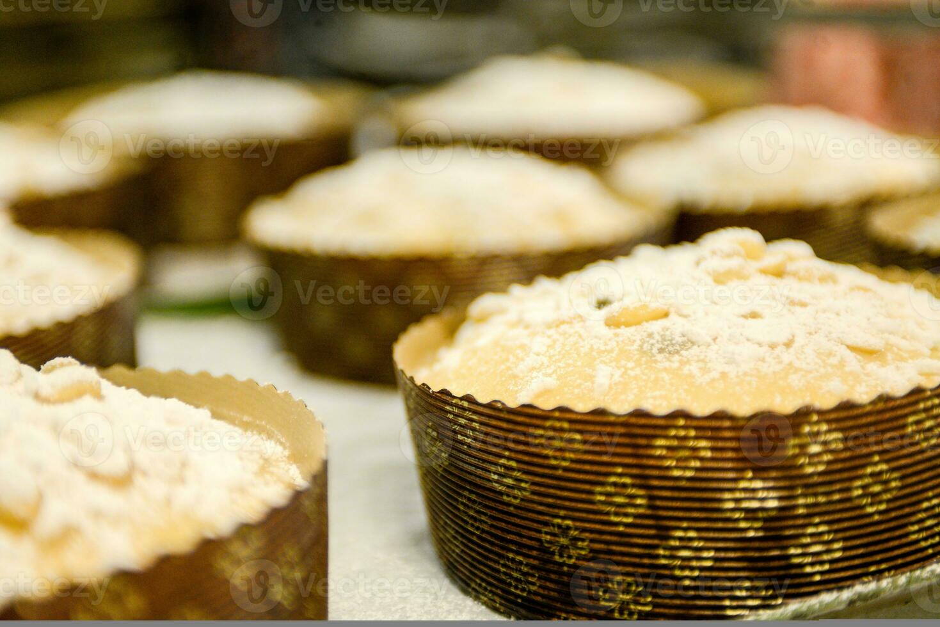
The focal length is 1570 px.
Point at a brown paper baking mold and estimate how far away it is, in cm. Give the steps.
Location: (382, 324)
Edge pixels: (278, 326), (670, 233)
Size in the image = √((670 - 278)² + (326 - 233)²) = 403 px
Real size ≈ 15.5 cm
Distance from the camera = focal length · real size / size in the image = 1570 · 15.5 / 403 = 60.4 cm
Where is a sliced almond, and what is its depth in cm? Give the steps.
Location: (635, 315)
Edge pixels: (603, 320), (667, 309)
Size in the image = √((667 - 603)² + (320 - 309)²) = 65 px
Real size ≈ 1.9 cm
Distance from the camera = focal length · real size / size in the image = 1570 · 1.9 / 65 = 45.9 cm
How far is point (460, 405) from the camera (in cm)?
43.2
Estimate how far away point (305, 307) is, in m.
0.620
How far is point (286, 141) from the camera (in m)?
0.801
